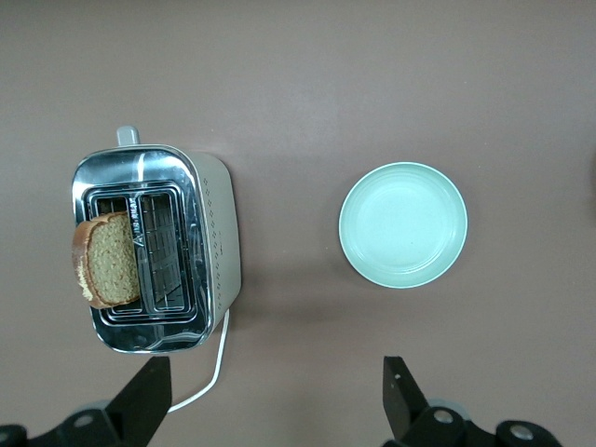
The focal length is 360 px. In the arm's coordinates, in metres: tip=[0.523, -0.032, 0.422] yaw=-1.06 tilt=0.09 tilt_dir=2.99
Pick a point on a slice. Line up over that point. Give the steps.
Slice: pixel (104, 261)
Where the gripper would land: (309, 223)
Offset right in the picture ≈ -0.220 m
Offset up in the picture ≈ -0.008 m
Picture right, in the arm's axes = (cos(yaw), sin(yaw)) = (cos(-1.06), sin(-1.06)) = (0.489, -0.872)
Picture up, in the arm's axes = (-sin(yaw), cos(yaw)) = (0.872, 0.489)
Move = offset right × picture right + offset up × picture up = -0.220 × (0.489, -0.872) + (-0.008) × (0.872, 0.489) = (-0.115, 0.188) m
Target = tip + move = (0.523, -0.032) + (-0.115, 0.188) = (0.408, 0.156) m
Length of the move = √((-0.115)² + 0.188²) = 0.220 m
Already lined up (within 0.02 m)? 0.220 ≥ 0.02, so no
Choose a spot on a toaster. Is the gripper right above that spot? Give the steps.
Toaster: pixel (174, 195)
Where the gripper would land: (309, 223)
Offset right in the picture ≈ -0.147 m
Offset up in the picture ≈ 0.062 m
Picture right, in the arm's axes = (cos(yaw), sin(yaw)) = (cos(-1.06), sin(-1.06)) = (0.489, -0.872)
Picture up, in the arm's axes = (-sin(yaw), cos(yaw)) = (0.872, 0.489)
Move = offset right × picture right + offset up × picture up = -0.147 × (0.489, -0.872) + 0.062 × (0.872, 0.489) = (-0.018, 0.159) m
Target = tip + move = (0.523, -0.032) + (-0.018, 0.159) = (0.505, 0.127) m
Length of the move = √((-0.018)² + 0.159²) = 0.160 m
Lined up (within 0.02 m)? 0.160 ≥ 0.02, so no
